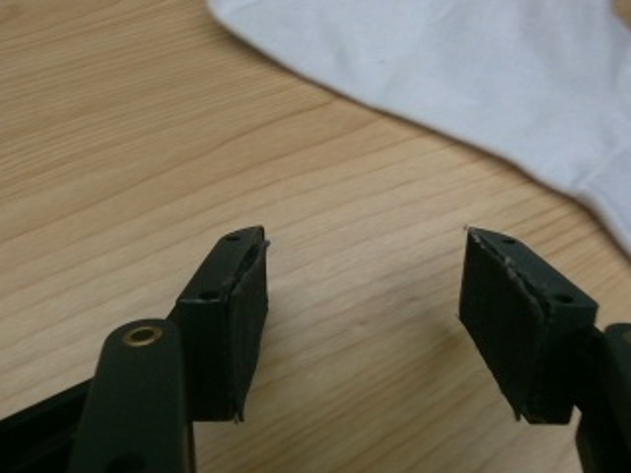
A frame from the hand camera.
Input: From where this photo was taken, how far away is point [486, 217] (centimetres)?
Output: 13.0 centimetres from the camera.
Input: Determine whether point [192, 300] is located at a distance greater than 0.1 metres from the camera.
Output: no
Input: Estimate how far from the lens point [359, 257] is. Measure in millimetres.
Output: It's roughly 121 millimetres from the lens.
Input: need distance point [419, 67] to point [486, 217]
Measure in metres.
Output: Looks like 0.065 metres.
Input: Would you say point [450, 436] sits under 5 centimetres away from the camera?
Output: no
